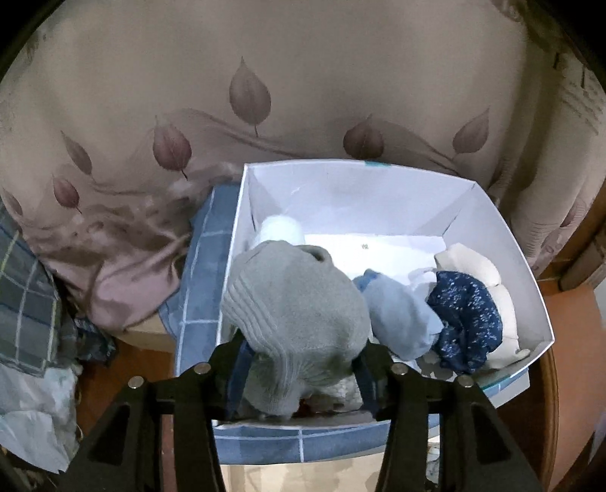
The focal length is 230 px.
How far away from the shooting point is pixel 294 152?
11.96 inches

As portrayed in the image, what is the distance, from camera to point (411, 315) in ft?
0.566

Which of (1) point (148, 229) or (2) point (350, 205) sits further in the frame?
(1) point (148, 229)

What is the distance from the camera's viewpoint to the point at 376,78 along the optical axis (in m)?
0.181

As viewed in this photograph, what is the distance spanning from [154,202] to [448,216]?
477 millimetres

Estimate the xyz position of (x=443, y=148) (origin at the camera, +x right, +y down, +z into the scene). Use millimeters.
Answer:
(202, -156, 252)

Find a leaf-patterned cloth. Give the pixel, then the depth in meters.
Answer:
(265, 95), 0.216 meters

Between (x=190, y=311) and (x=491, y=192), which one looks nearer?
(x=190, y=311)

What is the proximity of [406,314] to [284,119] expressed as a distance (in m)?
0.255

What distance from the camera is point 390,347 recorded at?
18.2cm

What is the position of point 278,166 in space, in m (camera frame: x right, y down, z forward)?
(-0.022, -0.095, 0.221)

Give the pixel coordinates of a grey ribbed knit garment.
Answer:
[292,314]

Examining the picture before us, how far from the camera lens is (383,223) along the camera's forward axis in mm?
294

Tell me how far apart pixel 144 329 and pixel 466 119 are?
2.297 feet

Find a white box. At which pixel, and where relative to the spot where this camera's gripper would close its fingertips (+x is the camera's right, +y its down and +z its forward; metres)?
[379, 182], offset (0.090, -0.123, 0.112)

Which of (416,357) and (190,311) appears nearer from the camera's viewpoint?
(416,357)

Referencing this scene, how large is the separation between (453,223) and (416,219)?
68mm

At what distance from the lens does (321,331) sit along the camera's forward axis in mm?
94

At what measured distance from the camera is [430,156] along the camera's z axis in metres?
0.272

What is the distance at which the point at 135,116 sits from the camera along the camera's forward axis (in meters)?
0.203
